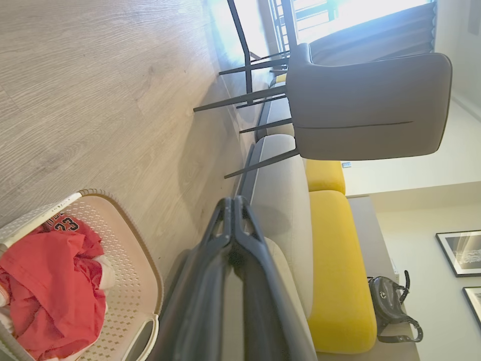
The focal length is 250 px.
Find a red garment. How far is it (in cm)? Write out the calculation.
Pixel: (47, 272)
Edge pixels: (9, 305), (101, 273)
Size in pixels = √((101 − 9)² + (305 − 273)²) = 97 px
Actual size ≈ 15.5 cm
Distance = focal length × actual size ÷ size in pixels = 250 × 15.5 ÷ 97 = 39.9 cm
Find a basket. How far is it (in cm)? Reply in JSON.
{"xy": [134, 299], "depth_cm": 49.7}
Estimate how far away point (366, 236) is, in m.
2.10
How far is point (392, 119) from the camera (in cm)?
85.8
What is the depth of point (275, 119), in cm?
203.5
